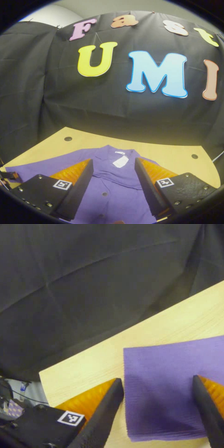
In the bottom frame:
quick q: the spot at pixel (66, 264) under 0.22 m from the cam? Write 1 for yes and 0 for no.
0

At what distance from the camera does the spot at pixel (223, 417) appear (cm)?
The camera is 6.2 cm from the spot at pixel (223, 417).

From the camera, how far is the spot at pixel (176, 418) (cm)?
It's roughly 12.4 cm from the lens.

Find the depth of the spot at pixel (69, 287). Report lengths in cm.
About 54.4 cm.

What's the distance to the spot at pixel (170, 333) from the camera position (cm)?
About 20.6 cm.

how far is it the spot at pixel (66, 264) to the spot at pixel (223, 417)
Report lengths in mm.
593 mm

